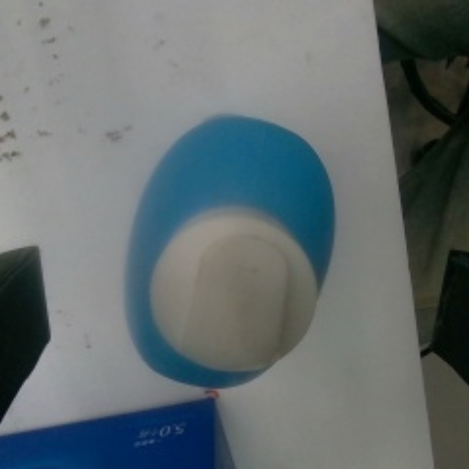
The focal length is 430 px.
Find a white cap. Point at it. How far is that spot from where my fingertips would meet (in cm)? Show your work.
Where the fingertips would meet: pixel (232, 263), depth ≈ 11.4 cm
White cap: pixel (233, 290), depth ≈ 7.3 cm
Ahead = object depth - fingertip depth = 7.3 - 11.4 = -4.1 cm
Right of the fingertips ≈ -0.3 cm
Down from the fingertips ≈ 0.2 cm
Total distance = sqrt(ahead^2 + right^2 + down^2) = sqrt((-4.1)^2 + (-0.3)^2 + 0.2^2) = 4.1 cm
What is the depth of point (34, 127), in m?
0.26
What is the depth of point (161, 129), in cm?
25.9
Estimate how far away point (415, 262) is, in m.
0.41
